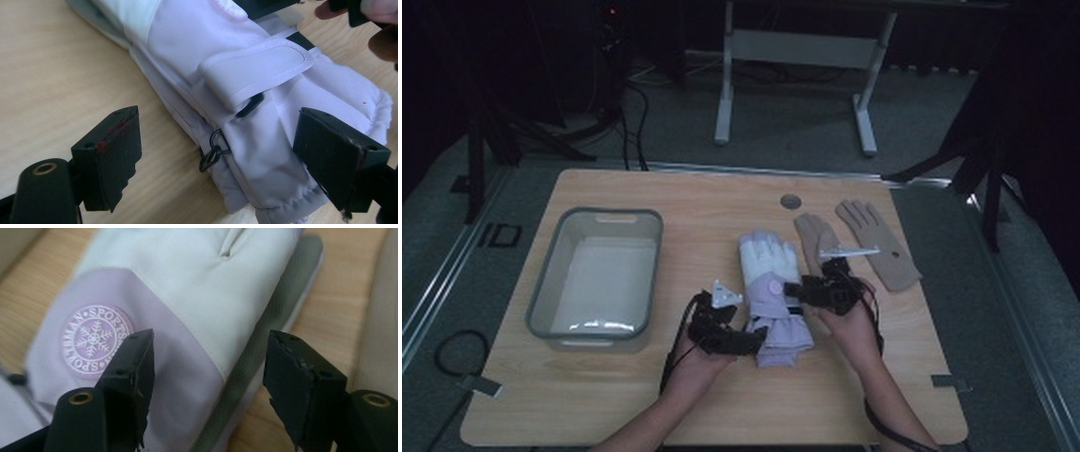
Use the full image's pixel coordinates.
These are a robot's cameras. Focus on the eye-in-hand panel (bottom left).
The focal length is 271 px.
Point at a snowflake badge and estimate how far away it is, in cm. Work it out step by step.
Position in the image: (93, 340)
Endpoints: (71, 366), (112, 307)
Size in the image = sqrt((112 - 71)^2 + (366 - 307)^2) = 72 px
True size ≈ 2.6 cm
Depth = focal length * true size / size in the image = 271 * 2.6 / 72 = 9.8 cm
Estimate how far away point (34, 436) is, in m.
0.07
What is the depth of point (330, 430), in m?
0.07
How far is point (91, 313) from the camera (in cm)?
10.2
